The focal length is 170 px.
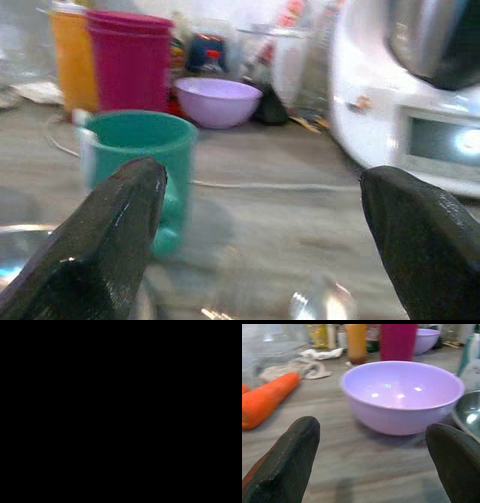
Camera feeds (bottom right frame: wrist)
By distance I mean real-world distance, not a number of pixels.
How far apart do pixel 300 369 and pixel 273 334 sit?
0.914 feet

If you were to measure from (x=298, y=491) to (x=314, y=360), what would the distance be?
456 millimetres

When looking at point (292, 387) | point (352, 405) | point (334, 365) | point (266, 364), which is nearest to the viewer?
point (352, 405)

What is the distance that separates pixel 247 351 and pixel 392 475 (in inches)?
15.06

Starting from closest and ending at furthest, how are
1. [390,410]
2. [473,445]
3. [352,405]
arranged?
[473,445] < [390,410] < [352,405]

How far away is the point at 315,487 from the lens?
155 millimetres

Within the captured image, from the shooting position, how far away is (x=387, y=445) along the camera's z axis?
0.194 m

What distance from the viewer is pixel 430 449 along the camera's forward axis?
3.81 inches

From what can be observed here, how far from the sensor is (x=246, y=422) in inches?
8.33

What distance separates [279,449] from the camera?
65 millimetres

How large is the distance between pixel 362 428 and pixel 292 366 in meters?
0.253

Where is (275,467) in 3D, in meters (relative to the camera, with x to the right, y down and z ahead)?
(-0.030, 0.019, 0.057)

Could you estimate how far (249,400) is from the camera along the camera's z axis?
0.696 feet

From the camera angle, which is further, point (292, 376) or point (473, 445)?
point (292, 376)

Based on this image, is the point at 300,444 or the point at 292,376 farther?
the point at 292,376

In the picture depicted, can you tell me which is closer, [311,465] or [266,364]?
[311,465]

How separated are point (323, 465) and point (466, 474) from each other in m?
0.140

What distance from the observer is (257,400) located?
0.721 ft

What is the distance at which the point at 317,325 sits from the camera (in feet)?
1.763

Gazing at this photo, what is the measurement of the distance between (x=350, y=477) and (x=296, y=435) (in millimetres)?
105

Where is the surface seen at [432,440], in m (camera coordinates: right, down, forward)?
(0.041, 0.016, 0.093)

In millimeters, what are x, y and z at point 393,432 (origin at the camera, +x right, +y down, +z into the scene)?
(35, 21, 177)

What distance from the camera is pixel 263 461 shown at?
0.198 ft
